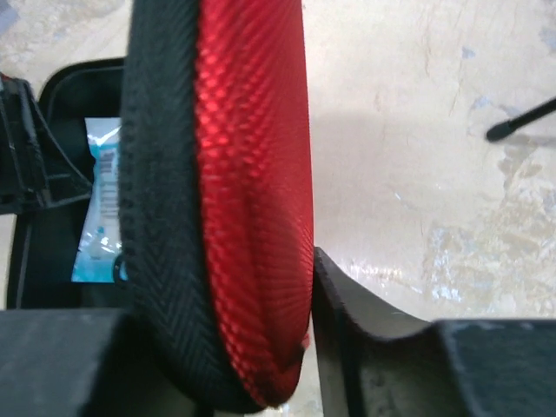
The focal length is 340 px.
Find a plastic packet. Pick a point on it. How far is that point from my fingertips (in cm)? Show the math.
Where the fingertips would meet: pixel (281, 255), depth: about 14.9 cm
Plastic packet: pixel (99, 243), depth: about 33.1 cm
Ahead = object depth - fingertip depth = 33.1 - 14.9 = 18.2 cm
Right of the fingertips: about -17.9 cm
Down from the fingertips: about 1.1 cm
Total distance = sqrt(ahead^2 + right^2 + down^2) = sqrt(18.2^2 + (-17.9)^2 + 1.1^2) = 25.6 cm
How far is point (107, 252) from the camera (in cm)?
32.8
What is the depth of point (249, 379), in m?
0.061
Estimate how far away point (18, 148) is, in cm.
24.6
